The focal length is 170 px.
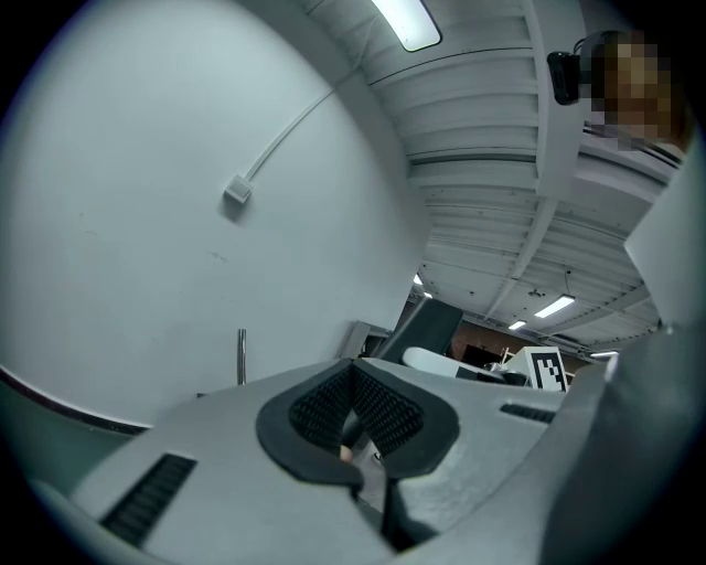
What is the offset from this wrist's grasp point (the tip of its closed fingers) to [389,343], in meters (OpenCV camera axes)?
(0.032, 0.014, 0.061)

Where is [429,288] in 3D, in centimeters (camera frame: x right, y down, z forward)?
(253.8, 24.6, 520.5)

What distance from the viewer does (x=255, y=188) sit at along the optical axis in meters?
0.589

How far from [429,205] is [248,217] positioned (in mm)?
2066

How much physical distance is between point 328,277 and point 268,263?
386 mm

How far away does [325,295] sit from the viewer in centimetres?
104.2

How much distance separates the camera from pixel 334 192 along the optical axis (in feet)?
2.941

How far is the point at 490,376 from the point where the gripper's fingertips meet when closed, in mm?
131

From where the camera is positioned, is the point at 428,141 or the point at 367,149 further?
the point at 428,141

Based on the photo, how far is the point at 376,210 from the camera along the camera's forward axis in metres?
1.218

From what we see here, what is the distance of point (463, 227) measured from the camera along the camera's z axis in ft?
6.534

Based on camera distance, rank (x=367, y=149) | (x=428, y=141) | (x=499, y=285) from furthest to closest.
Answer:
(x=499, y=285) → (x=428, y=141) → (x=367, y=149)

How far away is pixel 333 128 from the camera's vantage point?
0.755 m

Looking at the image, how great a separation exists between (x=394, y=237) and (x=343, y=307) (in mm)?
812

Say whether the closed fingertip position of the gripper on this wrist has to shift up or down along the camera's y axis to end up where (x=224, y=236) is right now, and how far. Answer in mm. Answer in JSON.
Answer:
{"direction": "up", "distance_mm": 230}

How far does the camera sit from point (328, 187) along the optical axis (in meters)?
0.852

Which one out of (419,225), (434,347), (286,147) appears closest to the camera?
(434,347)

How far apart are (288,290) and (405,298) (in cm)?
159.2

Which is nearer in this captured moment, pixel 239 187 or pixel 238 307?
pixel 239 187

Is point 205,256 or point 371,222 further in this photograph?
point 371,222

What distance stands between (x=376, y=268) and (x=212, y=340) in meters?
1.215

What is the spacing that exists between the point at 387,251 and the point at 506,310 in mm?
4678

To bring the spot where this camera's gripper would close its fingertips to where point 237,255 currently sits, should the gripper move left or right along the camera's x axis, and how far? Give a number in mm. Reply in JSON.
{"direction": "left", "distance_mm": 490}

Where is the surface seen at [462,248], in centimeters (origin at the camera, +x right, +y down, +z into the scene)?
(181.8, -53.6, 243.7)

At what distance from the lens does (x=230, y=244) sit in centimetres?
57.8

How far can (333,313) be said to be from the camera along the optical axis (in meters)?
1.136

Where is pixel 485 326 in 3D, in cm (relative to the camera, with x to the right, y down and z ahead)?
(485.1, 164.4, 501.4)
